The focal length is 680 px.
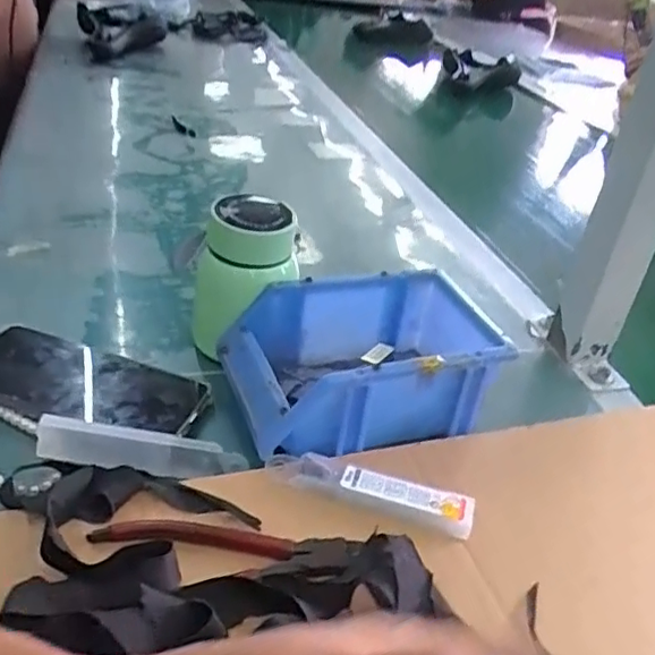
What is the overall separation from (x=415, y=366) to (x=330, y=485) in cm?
9.2

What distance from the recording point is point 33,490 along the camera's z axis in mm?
404

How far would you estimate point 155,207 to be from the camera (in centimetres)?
79.1

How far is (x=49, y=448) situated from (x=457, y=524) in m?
0.25

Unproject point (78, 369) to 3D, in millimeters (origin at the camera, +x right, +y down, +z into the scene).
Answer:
(-177, 30, 486)

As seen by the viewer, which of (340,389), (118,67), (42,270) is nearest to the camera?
(340,389)

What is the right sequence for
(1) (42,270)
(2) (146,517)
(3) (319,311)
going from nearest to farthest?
(2) (146,517) < (3) (319,311) < (1) (42,270)

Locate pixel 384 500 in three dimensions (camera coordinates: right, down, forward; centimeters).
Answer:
(3.4, 10.2, 40.4)

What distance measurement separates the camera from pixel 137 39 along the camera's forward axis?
1.68 meters

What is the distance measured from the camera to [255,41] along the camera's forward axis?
2.13m

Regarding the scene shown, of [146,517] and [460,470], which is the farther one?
[460,470]

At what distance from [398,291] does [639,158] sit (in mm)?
203

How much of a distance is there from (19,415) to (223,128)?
75.1 cm

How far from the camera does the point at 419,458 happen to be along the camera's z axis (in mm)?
461

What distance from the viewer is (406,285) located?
1.778 feet

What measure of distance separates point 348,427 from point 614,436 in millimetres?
200

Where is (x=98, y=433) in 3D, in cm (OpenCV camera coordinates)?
(-13.8, 6.4, 41.1)

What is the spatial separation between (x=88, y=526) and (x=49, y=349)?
177 millimetres

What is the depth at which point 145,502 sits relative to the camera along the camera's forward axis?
0.38m

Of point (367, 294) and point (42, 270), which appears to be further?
point (42, 270)

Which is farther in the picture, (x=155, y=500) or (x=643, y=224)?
(x=643, y=224)

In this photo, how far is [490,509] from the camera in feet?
1.54

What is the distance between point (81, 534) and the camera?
0.36m
